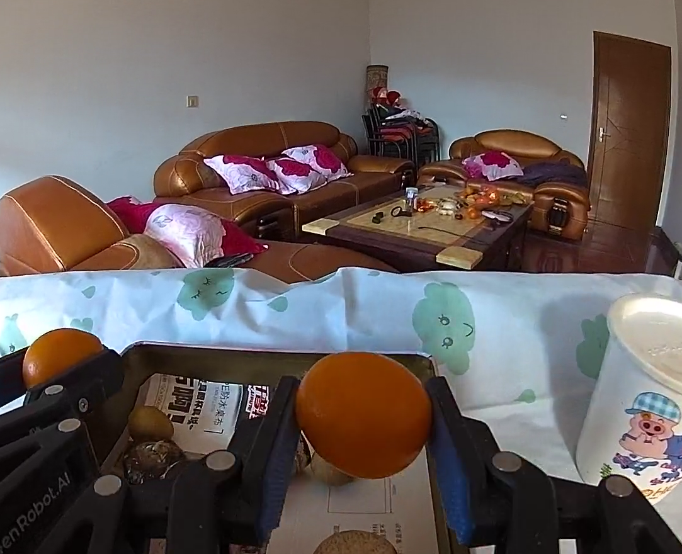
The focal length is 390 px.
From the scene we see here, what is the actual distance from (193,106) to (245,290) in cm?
280.7

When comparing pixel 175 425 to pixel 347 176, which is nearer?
pixel 175 425

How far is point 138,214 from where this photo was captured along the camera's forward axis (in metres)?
1.337

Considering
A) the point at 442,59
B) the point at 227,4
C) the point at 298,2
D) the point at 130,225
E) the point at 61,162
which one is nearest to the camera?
the point at 130,225

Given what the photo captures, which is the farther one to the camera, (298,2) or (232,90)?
(298,2)

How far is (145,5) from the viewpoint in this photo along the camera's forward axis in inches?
75.72

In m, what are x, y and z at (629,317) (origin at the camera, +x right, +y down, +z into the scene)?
(0.148, 0.020, 0.158)

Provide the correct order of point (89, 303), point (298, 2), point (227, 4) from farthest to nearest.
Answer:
1. point (298, 2)
2. point (227, 4)
3. point (89, 303)

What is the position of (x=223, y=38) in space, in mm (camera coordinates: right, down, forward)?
(-954, -1898, 2550)

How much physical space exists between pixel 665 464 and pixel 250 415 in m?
0.241

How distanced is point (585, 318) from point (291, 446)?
0.244 meters

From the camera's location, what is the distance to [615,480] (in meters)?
0.057

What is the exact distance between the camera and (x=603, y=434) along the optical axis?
15.3 cm

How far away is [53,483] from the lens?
0.059m

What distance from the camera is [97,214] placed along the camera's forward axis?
106.9cm

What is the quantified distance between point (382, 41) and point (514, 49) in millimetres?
1565

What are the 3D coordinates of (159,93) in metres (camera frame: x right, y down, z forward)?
(-1.281, -1.287, 2.280)

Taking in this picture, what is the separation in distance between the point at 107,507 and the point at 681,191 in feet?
13.988

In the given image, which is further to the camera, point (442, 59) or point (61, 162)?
point (442, 59)

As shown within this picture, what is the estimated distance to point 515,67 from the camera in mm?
3380

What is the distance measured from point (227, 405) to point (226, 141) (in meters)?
2.711

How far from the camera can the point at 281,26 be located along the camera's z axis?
299.1 cm

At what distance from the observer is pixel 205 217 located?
1.380m
